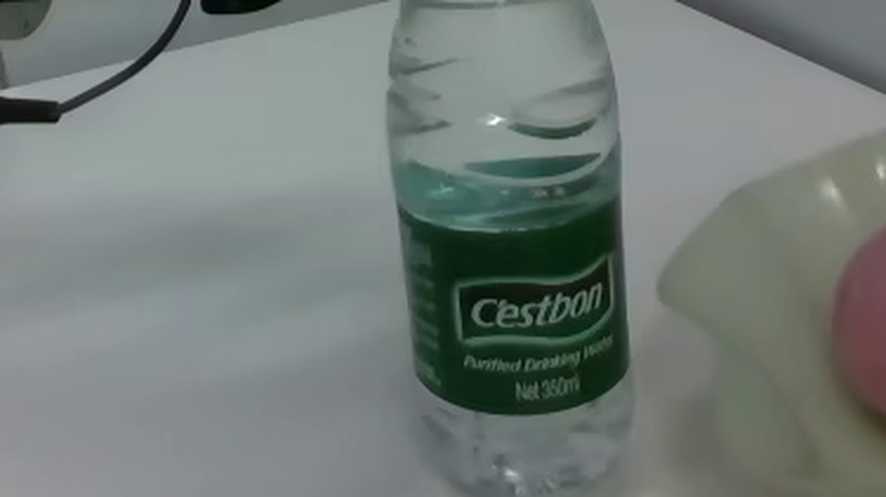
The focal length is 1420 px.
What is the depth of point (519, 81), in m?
0.348
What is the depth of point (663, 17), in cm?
71.8
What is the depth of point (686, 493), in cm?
38.2
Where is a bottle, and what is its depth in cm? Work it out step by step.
Position in the image: (500, 95)
Endpoints: (401, 235), (617, 217)
Apparent size = sqrt((617 - 401)^2 + (235 - 217)^2) = 217 px
Real size: about 5.6 cm
Depth = focal length * real size / apparent size = 1420 * 5.6 / 217 = 36.6 cm
